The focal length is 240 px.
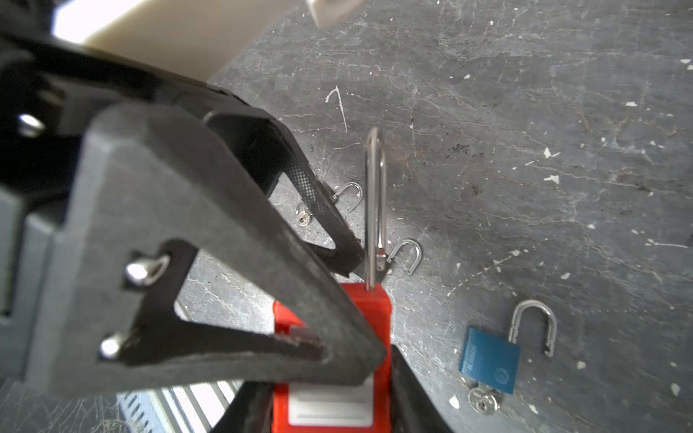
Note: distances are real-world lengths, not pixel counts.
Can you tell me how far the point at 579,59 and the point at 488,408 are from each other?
315 millimetres

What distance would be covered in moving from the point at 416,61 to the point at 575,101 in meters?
0.16

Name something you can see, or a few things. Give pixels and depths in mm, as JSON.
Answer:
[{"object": "red padlock", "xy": [378, 300], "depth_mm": 78}]

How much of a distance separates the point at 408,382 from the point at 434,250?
0.18m

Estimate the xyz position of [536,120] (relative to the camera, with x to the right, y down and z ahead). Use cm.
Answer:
(20.0, -8.9, 23.7)

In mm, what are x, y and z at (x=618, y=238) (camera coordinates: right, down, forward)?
(232, 16, 196)

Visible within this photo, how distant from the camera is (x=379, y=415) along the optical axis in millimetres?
77

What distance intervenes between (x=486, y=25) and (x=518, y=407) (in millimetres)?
359

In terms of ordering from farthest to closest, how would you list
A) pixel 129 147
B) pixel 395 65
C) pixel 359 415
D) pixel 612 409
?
pixel 395 65, pixel 612 409, pixel 359 415, pixel 129 147

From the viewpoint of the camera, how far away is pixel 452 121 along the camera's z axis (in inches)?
10.33

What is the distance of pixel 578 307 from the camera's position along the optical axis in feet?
0.63

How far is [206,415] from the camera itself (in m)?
0.26

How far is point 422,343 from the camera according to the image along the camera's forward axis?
22.0 cm

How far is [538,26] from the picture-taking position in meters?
0.26

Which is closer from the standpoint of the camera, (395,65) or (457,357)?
(457,357)

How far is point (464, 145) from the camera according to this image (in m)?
0.25

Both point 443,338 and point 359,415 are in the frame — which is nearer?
point 359,415

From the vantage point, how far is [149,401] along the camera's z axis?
28.8cm
